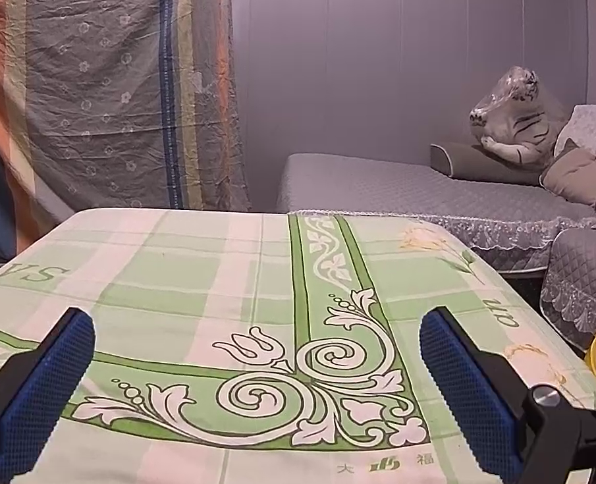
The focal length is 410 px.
- As seen in the photo, which lies farther from the camera: point (270,180) or point (54,39)? Use a full sentence.
- In this photo, of point (270,180) and point (54,39), the more distant one is point (270,180).
- For this image, determine the depth of point (299,410). No need to be exact. Use a full sentence.
- Looking through the camera, point (299,410) is about 0.3 m away.
- Is point (33,308) set back farther from the camera than point (566,309)? (Y/N)
- N
- Is point (307,135) nearer than 3 m to the camera or not? (Y/N)
- Y
- Along the viewing direction, how far away is point (421,107)? No need to be exact. Use a full sentence.
- In this image, the depth of point (421,107) is roughly 2.0 m.
- Point (307,135) and point (54,39): distance? No need to be exact. Use a full sentence.
- Point (54,39) lies at a distance from point (307,135) of about 1.3 m.
